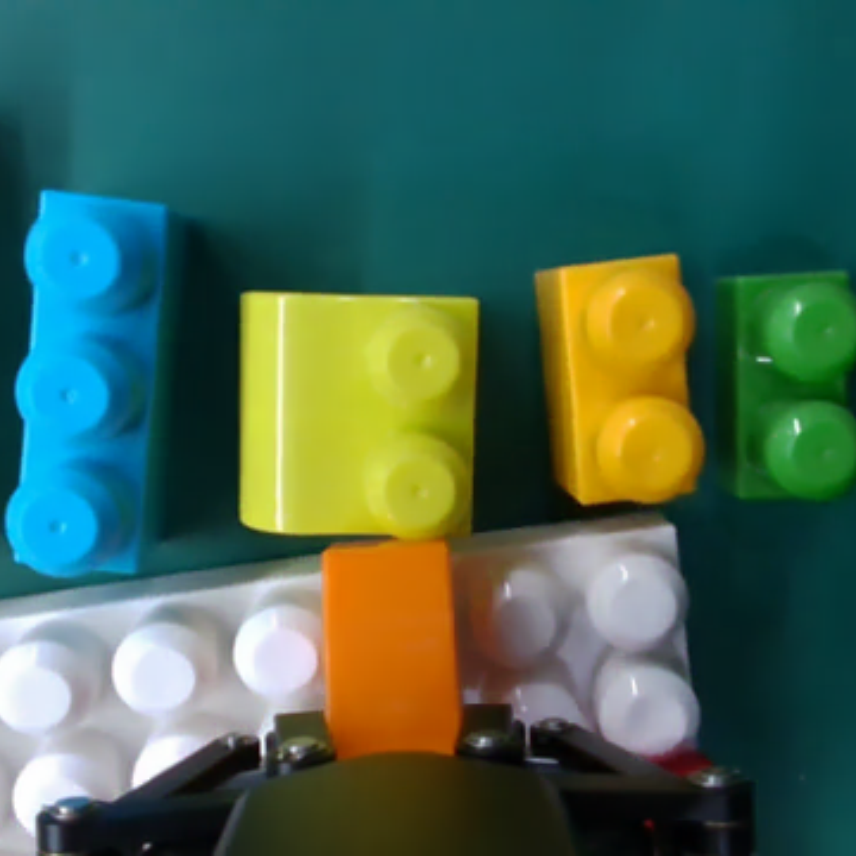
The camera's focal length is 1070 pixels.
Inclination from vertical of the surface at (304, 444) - 81 degrees
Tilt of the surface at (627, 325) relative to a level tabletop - 2 degrees
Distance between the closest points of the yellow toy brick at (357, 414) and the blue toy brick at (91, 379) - 0.02 m
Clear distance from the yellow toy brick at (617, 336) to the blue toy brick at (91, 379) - 0.10 m
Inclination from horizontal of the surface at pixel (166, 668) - 8 degrees
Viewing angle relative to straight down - 8 degrees
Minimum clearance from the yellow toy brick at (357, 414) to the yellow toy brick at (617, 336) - 0.02 m
